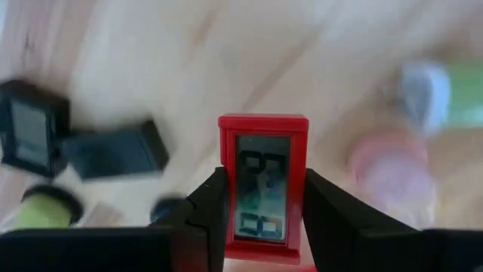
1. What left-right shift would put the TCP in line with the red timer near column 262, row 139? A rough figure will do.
3 mm left
